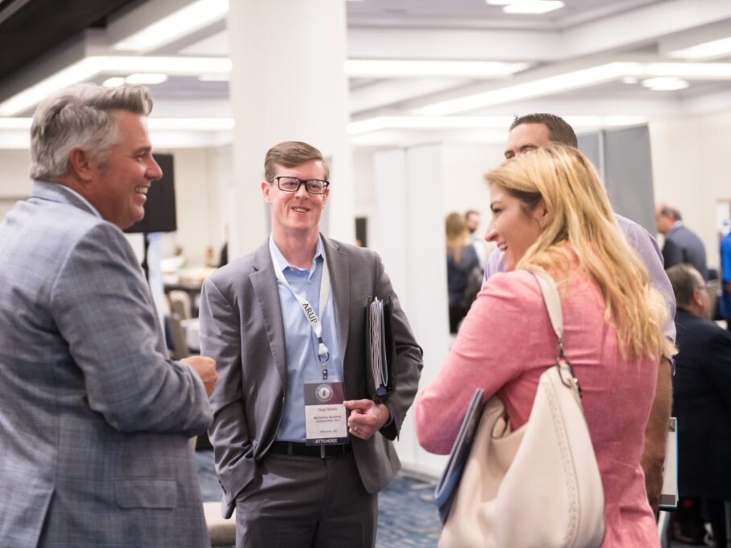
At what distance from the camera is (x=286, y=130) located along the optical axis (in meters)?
4.78

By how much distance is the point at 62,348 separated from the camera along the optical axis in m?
1.69

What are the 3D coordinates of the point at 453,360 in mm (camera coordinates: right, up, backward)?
(157, -154, -1714)

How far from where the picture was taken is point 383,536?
5135 millimetres

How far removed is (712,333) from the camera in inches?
163

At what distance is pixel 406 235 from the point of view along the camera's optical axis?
258 inches

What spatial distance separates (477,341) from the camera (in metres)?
1.68

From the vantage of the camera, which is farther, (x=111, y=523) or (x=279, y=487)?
(x=279, y=487)

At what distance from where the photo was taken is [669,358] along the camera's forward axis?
219 cm

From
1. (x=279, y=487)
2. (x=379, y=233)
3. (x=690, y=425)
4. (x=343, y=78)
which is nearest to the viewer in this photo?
(x=279, y=487)

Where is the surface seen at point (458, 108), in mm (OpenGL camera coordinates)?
(1277, 2269, -13214)

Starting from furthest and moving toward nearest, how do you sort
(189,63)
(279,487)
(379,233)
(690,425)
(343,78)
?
(189,63)
(379,233)
(343,78)
(690,425)
(279,487)

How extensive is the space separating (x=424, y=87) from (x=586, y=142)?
24.7 feet

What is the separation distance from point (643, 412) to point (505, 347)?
317 mm

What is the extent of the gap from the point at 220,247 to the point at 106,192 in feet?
58.1

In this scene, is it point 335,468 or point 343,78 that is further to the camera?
point 343,78

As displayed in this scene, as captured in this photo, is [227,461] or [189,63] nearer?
[227,461]

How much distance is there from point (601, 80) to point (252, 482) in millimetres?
9201

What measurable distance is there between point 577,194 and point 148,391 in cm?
85

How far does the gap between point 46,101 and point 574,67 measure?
29.4ft

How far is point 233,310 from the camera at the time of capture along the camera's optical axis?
2.63 meters

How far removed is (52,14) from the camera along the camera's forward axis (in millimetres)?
7750

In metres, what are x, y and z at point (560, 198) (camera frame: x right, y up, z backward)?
(0.36, 0.14, -1.78)
